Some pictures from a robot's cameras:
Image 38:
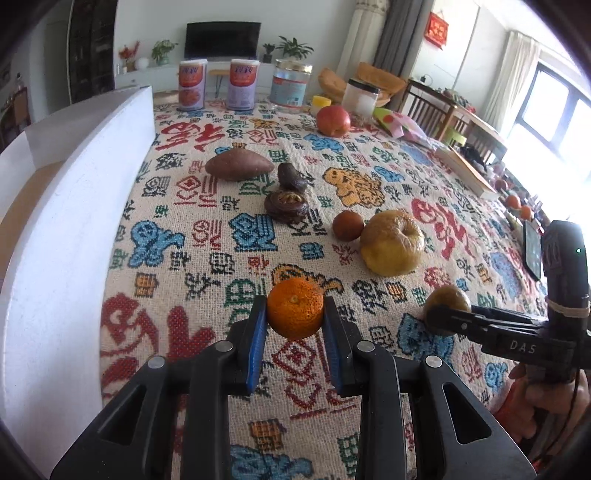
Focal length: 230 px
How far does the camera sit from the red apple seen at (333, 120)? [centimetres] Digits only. 37.6
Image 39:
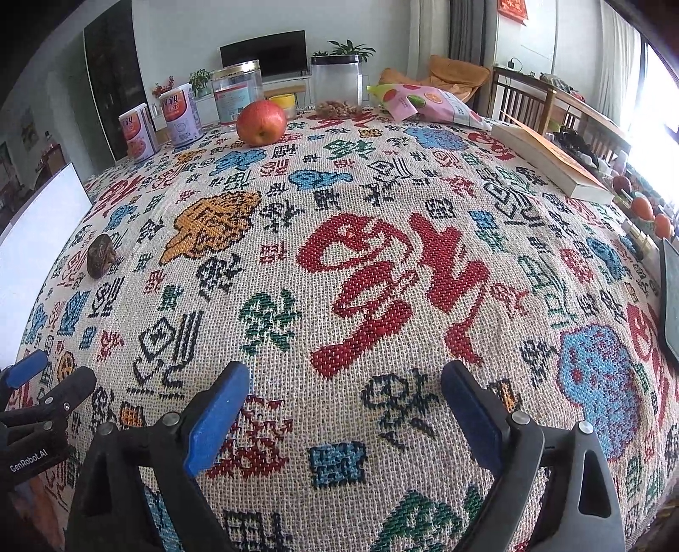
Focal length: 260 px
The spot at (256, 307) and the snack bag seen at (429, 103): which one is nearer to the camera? spot at (256, 307)
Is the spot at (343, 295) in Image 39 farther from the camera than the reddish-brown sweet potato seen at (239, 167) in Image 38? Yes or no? No.
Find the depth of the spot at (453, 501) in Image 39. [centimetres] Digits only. 7.7
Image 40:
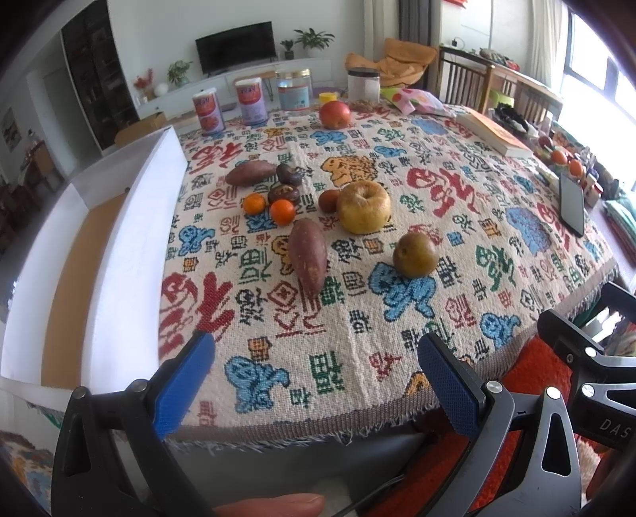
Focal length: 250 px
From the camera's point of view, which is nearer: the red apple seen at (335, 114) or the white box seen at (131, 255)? white box
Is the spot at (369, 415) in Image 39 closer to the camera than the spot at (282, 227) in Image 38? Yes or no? Yes.
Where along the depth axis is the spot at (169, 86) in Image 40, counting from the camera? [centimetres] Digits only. 193.6
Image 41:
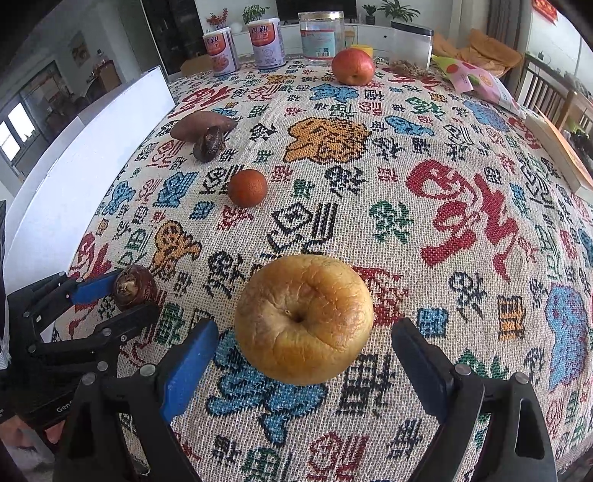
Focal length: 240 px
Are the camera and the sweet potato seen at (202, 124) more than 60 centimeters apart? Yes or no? No.
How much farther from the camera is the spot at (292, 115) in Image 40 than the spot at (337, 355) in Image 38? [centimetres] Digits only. 47.5
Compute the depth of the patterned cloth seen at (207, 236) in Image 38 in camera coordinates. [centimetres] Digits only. 20.5
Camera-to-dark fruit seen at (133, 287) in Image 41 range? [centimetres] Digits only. 14.4
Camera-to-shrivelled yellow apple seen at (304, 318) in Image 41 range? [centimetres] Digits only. 9.4
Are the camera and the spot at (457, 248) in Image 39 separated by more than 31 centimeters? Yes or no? No.
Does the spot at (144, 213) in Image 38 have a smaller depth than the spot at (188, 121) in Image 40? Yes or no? Yes.
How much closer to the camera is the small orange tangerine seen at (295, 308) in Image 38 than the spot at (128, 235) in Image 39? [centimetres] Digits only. 10.5
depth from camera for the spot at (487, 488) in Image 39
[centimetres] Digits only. 7.8
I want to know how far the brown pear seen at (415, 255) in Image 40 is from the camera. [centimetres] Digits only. 22.6
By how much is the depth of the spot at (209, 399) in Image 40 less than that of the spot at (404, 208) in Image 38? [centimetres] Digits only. 11.3
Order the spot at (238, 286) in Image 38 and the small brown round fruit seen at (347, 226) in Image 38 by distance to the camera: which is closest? spot at (238, 286) in Image 38
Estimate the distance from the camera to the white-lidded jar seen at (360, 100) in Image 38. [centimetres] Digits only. 46.2
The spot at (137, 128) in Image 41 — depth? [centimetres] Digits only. 28.9
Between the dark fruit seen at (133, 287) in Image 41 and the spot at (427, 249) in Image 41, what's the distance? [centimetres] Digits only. 22.0
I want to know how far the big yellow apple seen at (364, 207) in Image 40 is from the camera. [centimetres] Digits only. 25.5
